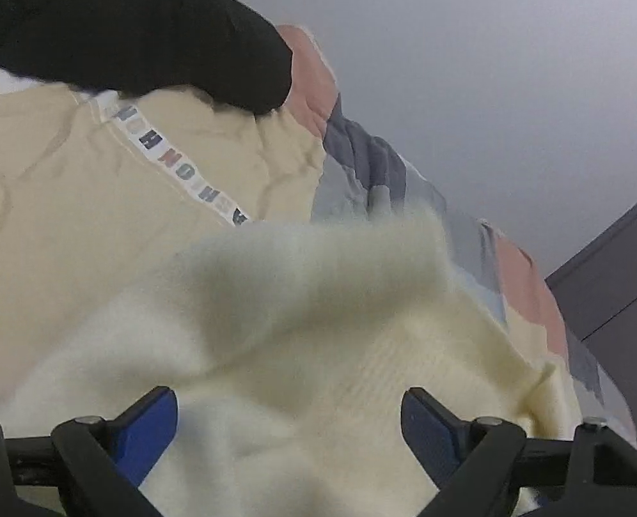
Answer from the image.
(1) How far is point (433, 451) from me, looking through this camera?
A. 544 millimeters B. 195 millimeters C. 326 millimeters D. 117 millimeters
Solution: D. 117 millimeters
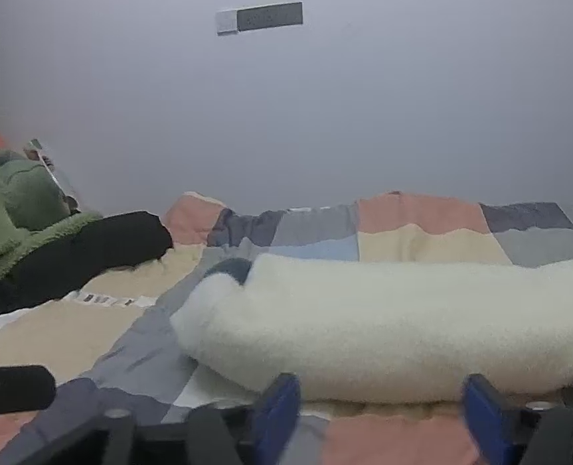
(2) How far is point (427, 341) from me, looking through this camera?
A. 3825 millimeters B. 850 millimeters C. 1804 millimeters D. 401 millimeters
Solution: D. 401 millimeters
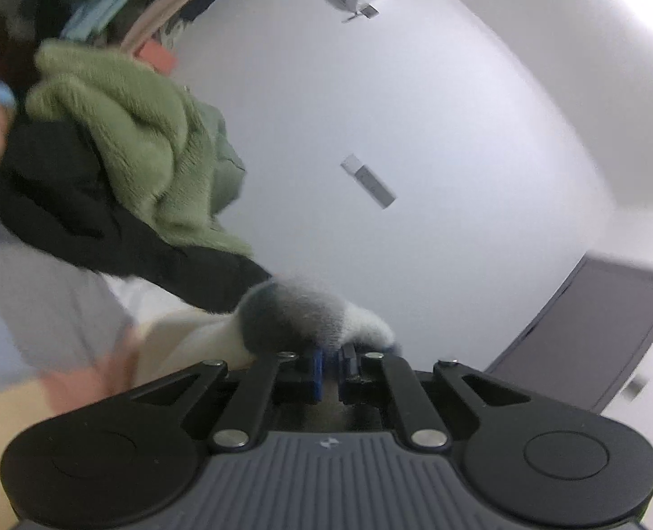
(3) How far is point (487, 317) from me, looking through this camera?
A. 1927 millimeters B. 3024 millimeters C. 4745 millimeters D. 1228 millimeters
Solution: A. 1927 millimeters
